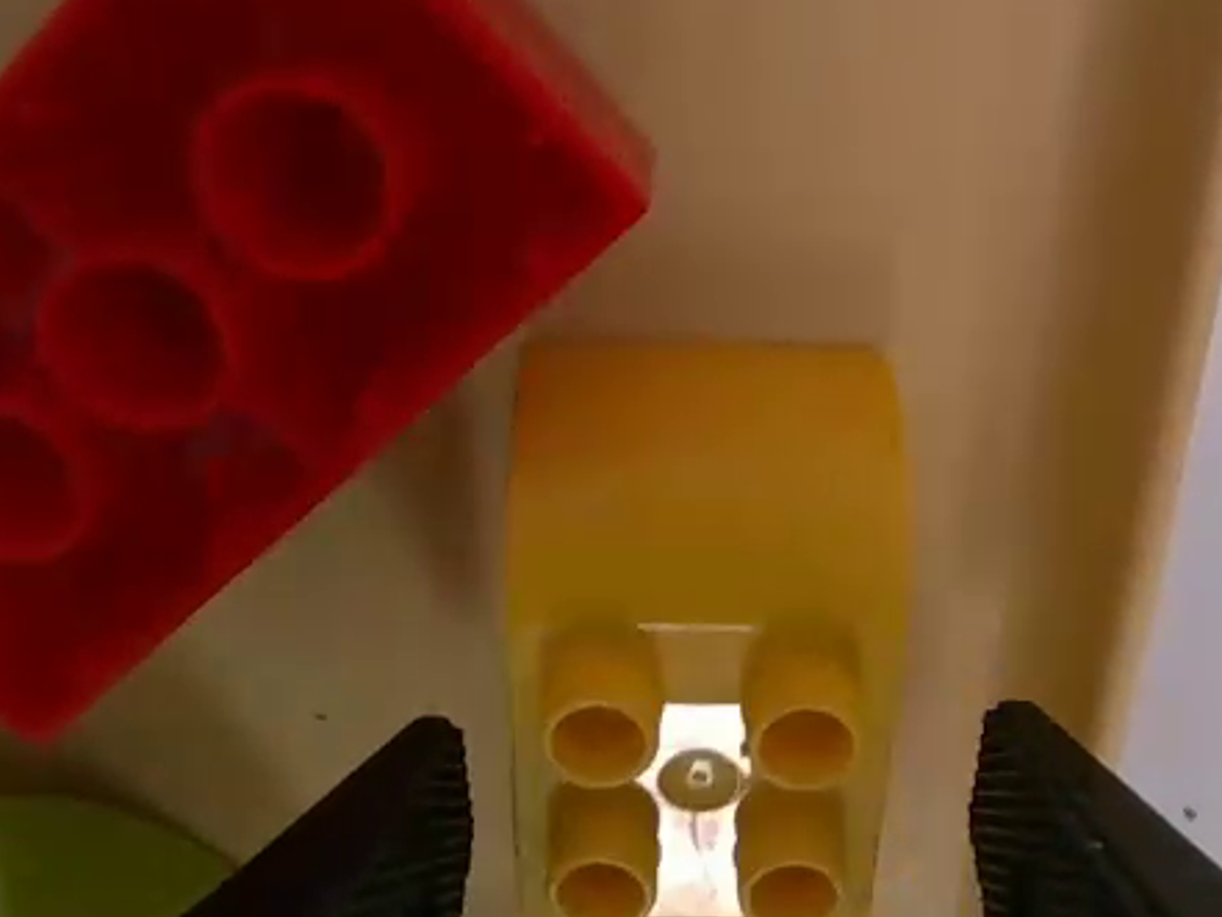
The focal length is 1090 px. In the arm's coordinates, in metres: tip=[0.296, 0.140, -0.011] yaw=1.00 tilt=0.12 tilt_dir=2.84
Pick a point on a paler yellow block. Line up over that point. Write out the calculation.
Paler yellow block: pixel (705, 519)
Going straight down, the gripper lands at: (724, 771)
Offset right in the image ≈ -0.001 m
Offset up in the image ≈ 0.026 m
Image right, in the arm's axes = (cos(yaw), sin(yaw)) = (cos(1.00), sin(1.00)) = (0.540, 0.841)
Image up, in the arm's axes = (-sin(yaw), cos(yaw)) = (-0.841, 0.540)
Move = offset right × image right + offset up × image up = -0.001 × (0.540, 0.841) + 0.026 × (-0.841, 0.540) = (-0.022, 0.013) m
Goal = tip + move = (0.296, 0.140) + (-0.022, 0.013) = (0.274, 0.153) m
Distance to move = √((-0.022)² + 0.013²) = 0.026 m
Lined up to begin with (within 0.02 m)? 0.026 ≥ 0.02, so no
